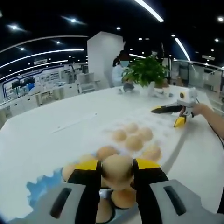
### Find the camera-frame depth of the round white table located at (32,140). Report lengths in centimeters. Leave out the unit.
30.2

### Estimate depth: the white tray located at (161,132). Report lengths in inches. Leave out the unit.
10.7

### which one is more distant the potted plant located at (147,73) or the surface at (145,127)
potted plant located at (147,73)

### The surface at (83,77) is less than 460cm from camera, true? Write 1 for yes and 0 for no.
1

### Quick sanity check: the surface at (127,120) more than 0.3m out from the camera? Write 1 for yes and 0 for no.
1

